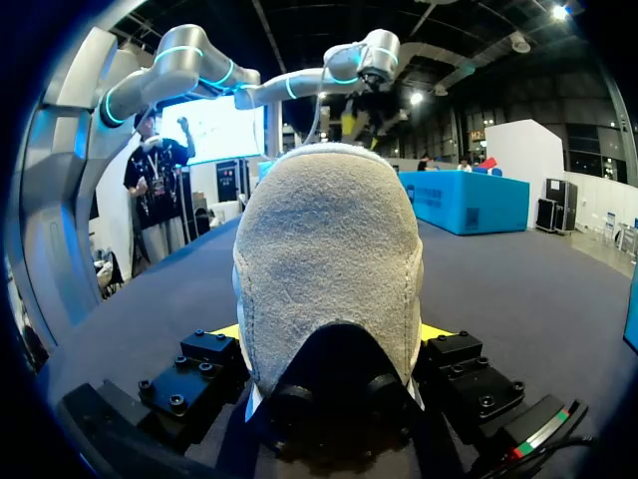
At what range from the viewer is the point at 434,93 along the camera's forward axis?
14.292ft

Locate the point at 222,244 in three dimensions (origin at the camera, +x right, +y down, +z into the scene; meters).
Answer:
(-0.244, -0.001, 0.420)

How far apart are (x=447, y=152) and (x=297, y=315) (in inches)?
258.12

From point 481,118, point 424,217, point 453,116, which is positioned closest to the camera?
point 424,217

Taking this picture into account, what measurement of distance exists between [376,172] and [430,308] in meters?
0.154

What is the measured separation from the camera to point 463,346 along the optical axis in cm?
6.4

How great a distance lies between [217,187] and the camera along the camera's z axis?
4307 millimetres

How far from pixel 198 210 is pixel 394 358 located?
386.0 cm

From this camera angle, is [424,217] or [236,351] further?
[424,217]

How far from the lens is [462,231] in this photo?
39.4cm

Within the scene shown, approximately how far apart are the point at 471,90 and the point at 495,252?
6620mm

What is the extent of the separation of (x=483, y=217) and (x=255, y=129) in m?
1.840

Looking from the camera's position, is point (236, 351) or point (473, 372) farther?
point (236, 351)

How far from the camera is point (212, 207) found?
13.087ft

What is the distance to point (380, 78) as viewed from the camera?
375 millimetres

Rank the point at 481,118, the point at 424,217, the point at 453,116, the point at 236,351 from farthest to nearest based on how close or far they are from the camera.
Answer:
the point at 453,116 > the point at 481,118 > the point at 424,217 > the point at 236,351

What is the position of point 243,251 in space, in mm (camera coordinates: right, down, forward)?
(-34, 2, 75)

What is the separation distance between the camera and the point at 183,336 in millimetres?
141

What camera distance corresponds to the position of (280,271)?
0.227 feet

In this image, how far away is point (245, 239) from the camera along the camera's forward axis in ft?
0.246

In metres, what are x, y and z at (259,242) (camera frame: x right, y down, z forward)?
(-0.026, -0.001, 0.073)

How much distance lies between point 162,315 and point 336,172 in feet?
0.766
